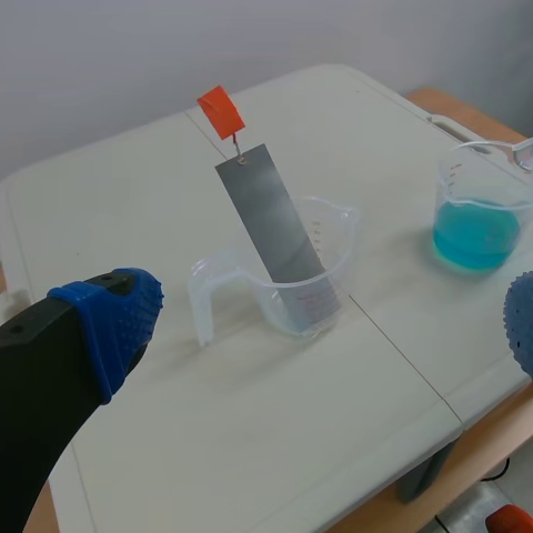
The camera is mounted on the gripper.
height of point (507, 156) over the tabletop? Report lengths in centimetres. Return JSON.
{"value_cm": 7.5}

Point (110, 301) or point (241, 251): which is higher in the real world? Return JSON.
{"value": "point (110, 301)"}

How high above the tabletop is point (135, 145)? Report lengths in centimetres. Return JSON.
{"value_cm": 0.0}

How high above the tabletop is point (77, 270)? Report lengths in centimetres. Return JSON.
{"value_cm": 0.0}

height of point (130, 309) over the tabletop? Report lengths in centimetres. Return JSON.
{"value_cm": 24.0}

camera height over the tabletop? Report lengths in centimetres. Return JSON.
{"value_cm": 31.9}

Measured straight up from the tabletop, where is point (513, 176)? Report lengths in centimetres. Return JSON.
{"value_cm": 5.9}

